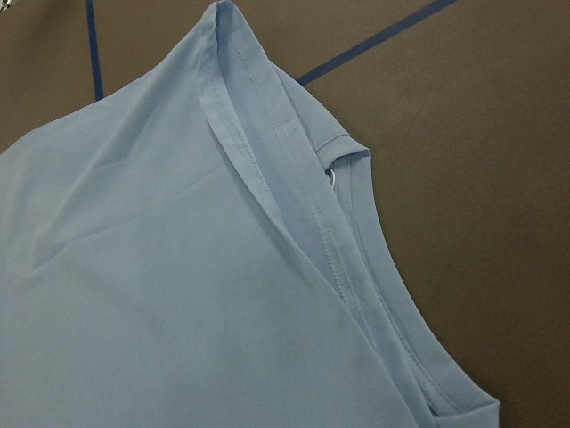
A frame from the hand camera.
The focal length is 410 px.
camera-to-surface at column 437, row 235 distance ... 0.24 m
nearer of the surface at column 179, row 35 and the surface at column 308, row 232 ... the surface at column 308, row 232
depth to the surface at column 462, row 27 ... 0.29 m
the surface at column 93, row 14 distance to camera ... 0.49 m
